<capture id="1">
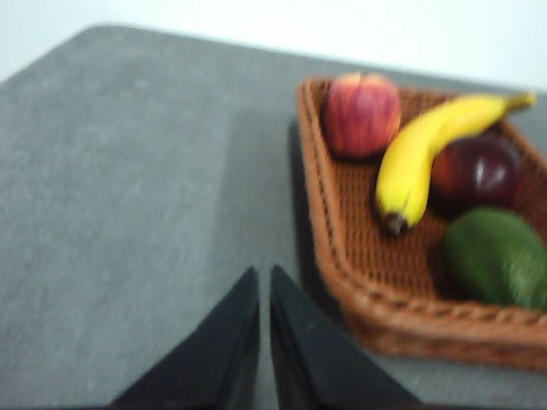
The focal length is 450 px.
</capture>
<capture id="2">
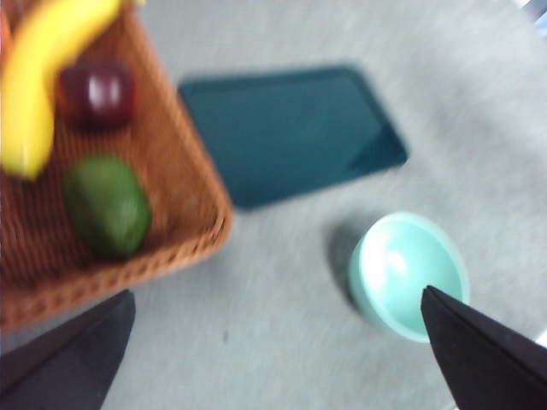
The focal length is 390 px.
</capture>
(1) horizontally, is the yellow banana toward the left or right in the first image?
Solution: right
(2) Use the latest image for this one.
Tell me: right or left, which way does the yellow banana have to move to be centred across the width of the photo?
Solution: right
